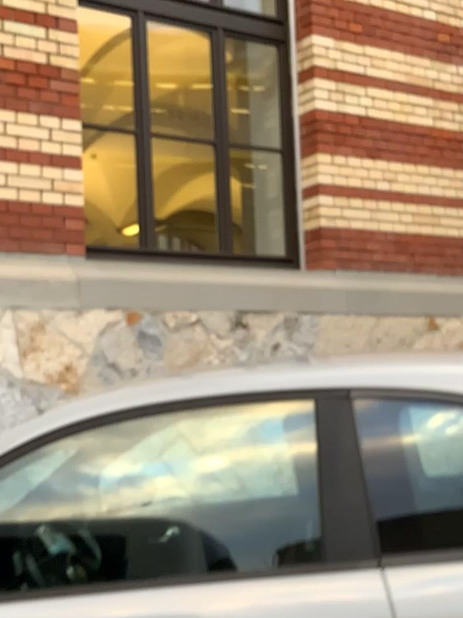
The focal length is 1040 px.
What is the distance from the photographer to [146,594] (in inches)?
85.3

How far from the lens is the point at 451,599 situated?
2066mm

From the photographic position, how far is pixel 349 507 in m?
2.35

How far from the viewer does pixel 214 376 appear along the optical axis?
2407mm

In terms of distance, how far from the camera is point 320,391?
2299 millimetres

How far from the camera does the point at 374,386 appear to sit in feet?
7.49

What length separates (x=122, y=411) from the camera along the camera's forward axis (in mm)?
2399

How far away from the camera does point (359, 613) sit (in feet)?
6.84
